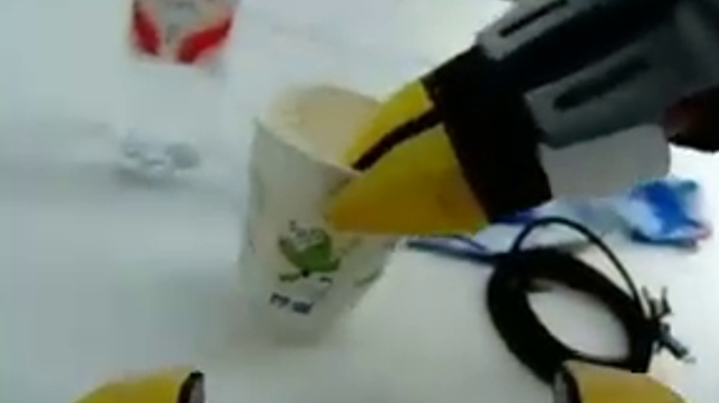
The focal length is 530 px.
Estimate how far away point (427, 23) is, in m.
0.706
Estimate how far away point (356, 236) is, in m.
0.171
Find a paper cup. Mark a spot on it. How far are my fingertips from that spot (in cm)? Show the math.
Where the fingertips would meet: at (353, 354), depth ≈ 12.4 cm
Paper cup: at (306, 271), depth ≈ 18.0 cm
Ahead = object depth − fingertip depth = 18.0 − 12.4 = 5.6 cm
Right of the fingertips ≈ -1.7 cm
Down from the fingertips ≈ -0.8 cm
Distance = √(ahead² + right² + down²) = √(5.6² + (-1.7)² + (-0.8)²) = 5.9 cm
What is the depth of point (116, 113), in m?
0.283
